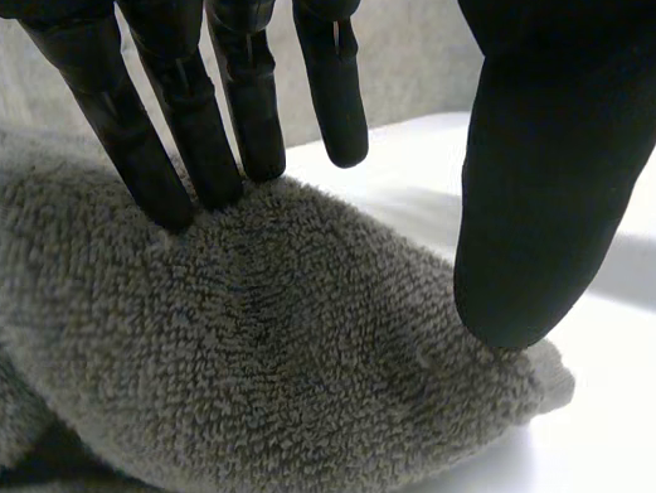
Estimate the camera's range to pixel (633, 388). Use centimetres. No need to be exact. 18 cm.
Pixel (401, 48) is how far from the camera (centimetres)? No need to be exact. 83 cm.
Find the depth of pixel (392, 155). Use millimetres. 609 mm.
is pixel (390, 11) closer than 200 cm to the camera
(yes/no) Yes.
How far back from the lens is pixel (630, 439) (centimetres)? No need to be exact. 16 cm.
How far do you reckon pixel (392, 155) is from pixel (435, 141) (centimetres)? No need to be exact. 8 cm.
